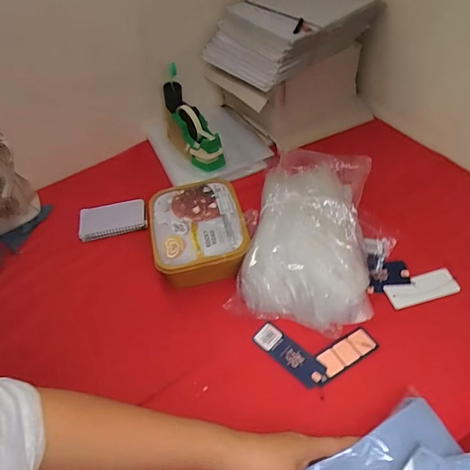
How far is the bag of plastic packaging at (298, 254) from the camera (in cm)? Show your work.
Edges: (305, 150), (305, 327)
True size ≈ 32.2 cm
Size in the image = 327 - 150 = 177 px
Focal length ≈ 390 px
Depth = focal length · true size / size in the image = 390 · 32.2 / 177 = 70.9 cm
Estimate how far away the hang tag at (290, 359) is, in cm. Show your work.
Edges: (258, 329), (323, 384)
True size ≈ 13.4 cm
Size in the image = √((323 - 258)² + (384 - 329)²) = 85 px
Depth = focal length · true size / size in the image = 390 · 13.4 / 85 = 61.5 cm
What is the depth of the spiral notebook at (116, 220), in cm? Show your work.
Edges: (78, 226), (145, 214)
True size ≈ 14.3 cm
Size in the image = √((145 - 78)² + (226 - 214)²) = 68 px
Depth = focal length · true size / size in the image = 390 · 14.3 / 68 = 82.0 cm
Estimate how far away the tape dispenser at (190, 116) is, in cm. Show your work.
Edges: (164, 83), (218, 170)
True size ≈ 22.6 cm
Size in the image = √((218 - 164)² + (170 - 83)²) = 102 px
Depth = focal length · true size / size in the image = 390 · 22.6 / 102 = 86.4 cm
